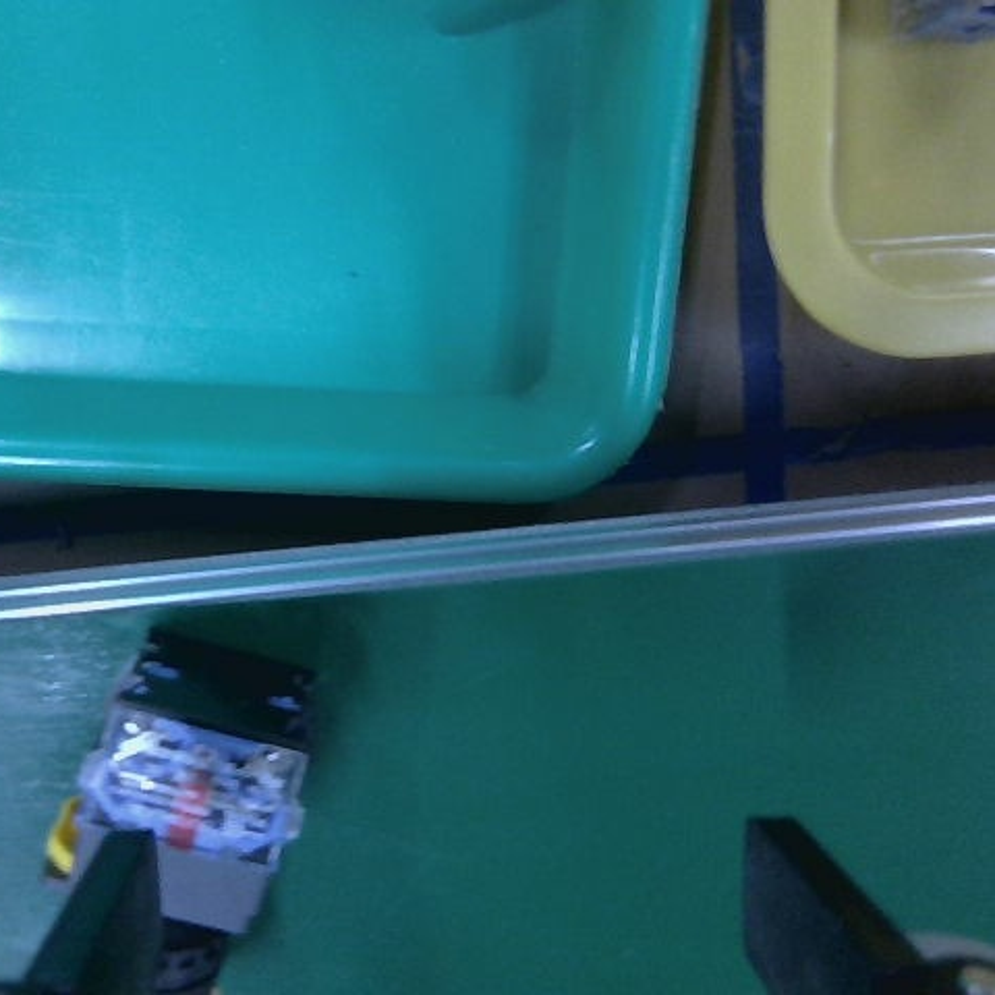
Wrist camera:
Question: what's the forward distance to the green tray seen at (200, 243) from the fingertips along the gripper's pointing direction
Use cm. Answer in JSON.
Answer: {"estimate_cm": 8.2}

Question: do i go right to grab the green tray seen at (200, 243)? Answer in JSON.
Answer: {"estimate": false}

